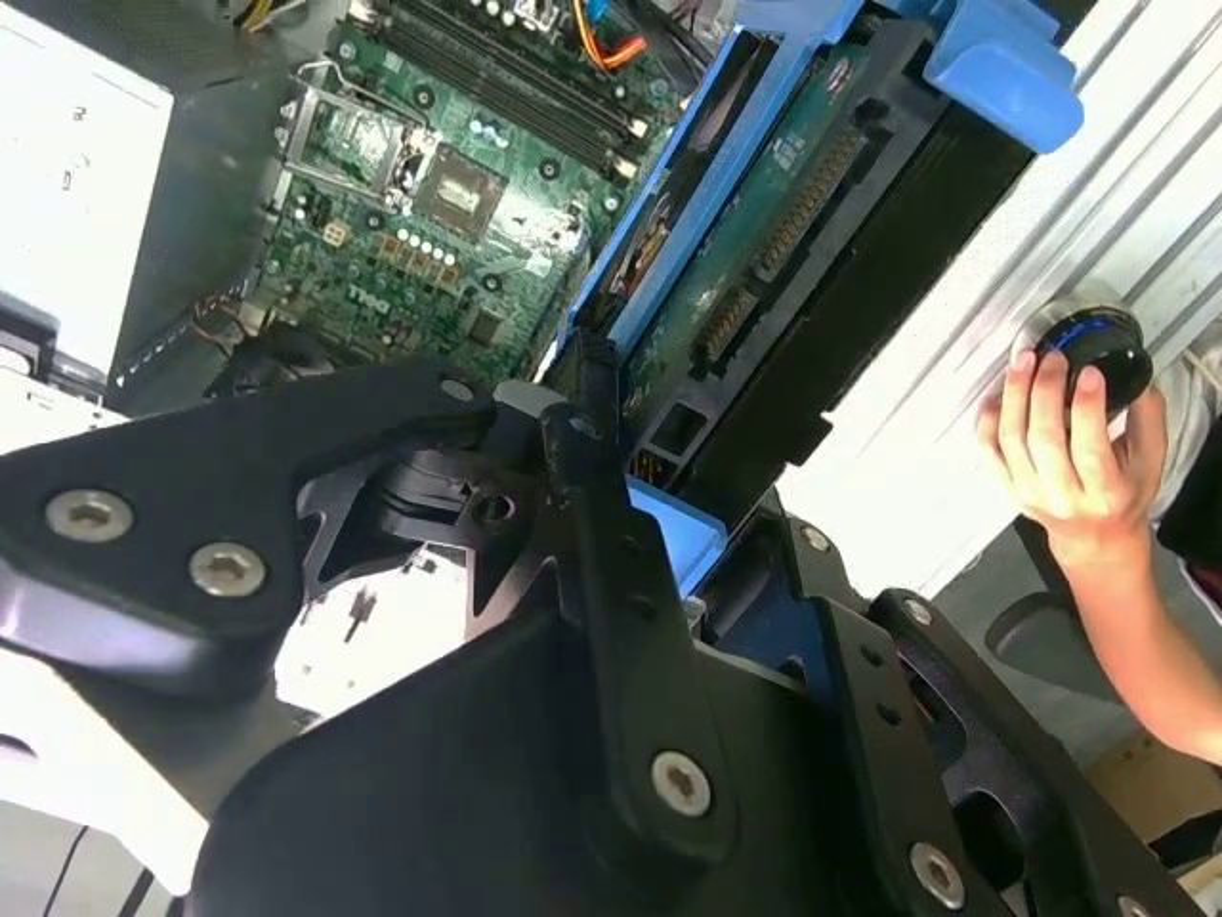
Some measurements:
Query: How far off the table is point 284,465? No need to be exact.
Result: 388 millimetres
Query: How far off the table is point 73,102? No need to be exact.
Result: 160 millimetres
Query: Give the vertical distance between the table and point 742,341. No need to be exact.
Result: 344 millimetres
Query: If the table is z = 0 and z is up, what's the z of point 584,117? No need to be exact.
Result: 25 millimetres
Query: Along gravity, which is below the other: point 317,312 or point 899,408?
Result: point 899,408
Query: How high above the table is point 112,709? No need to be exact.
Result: 415 millimetres
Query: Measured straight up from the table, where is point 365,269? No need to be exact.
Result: 20 millimetres
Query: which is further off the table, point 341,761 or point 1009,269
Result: point 341,761
